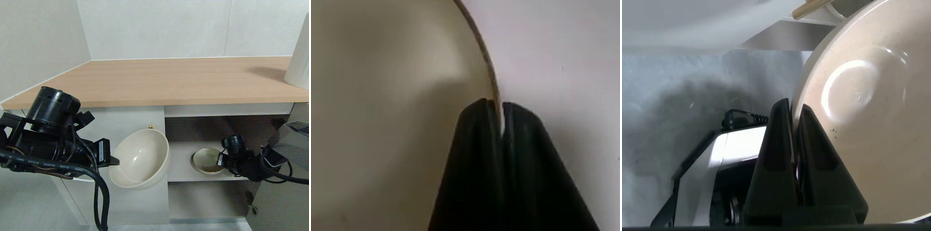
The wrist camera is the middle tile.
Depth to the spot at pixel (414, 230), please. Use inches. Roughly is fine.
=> Its depth is about 7 in.
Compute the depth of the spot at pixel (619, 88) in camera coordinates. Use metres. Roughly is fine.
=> Looks like 0.16 m.
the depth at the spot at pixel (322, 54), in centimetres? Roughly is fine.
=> Maybe 18 cm.
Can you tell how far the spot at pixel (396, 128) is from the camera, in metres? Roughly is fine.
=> 0.17 m from the camera.
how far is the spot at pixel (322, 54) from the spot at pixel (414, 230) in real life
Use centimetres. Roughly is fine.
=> Roughly 8 cm in a straight line.
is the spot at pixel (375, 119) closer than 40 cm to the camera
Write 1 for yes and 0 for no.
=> 1
